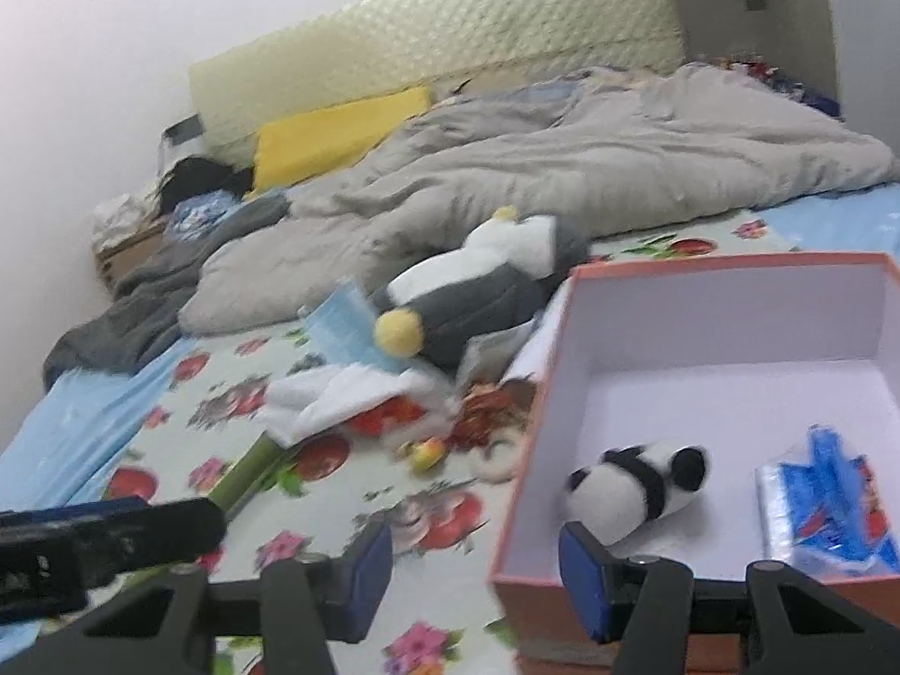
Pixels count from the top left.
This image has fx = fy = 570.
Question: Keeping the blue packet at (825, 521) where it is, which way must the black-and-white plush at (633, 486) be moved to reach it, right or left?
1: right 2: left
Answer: 1

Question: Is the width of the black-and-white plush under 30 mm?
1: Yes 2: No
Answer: 2

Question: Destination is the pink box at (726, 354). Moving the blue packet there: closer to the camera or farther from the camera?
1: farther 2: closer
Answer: 1

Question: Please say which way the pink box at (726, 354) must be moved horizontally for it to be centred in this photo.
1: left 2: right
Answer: 1

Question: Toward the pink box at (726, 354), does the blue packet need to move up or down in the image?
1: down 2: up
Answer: 2

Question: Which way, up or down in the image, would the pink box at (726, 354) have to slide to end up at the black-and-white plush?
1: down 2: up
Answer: 1

